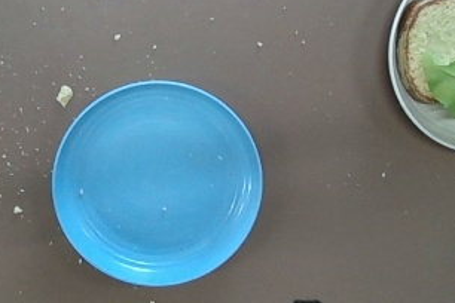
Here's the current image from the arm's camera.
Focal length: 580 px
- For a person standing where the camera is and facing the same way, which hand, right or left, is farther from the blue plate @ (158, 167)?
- Right.
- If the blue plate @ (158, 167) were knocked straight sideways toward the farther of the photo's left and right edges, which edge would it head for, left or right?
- Right.
